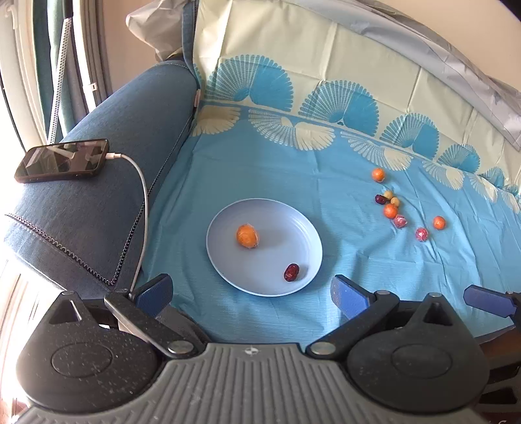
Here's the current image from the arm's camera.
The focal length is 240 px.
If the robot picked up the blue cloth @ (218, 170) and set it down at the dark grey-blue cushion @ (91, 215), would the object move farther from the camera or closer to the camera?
closer

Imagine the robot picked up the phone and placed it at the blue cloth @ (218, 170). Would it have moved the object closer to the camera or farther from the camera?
farther

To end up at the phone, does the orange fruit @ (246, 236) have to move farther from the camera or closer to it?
closer

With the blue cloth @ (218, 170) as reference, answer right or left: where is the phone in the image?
left

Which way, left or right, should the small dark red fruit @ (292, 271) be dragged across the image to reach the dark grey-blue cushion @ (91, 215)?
left

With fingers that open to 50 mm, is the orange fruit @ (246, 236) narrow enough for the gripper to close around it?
yes

